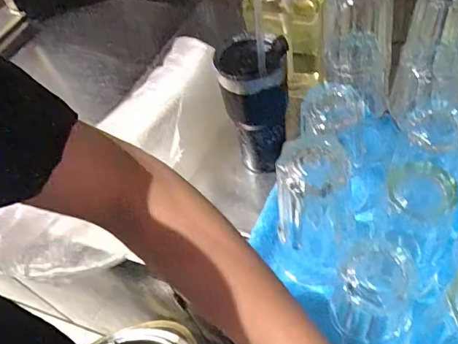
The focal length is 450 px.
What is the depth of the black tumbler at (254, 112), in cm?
52.9
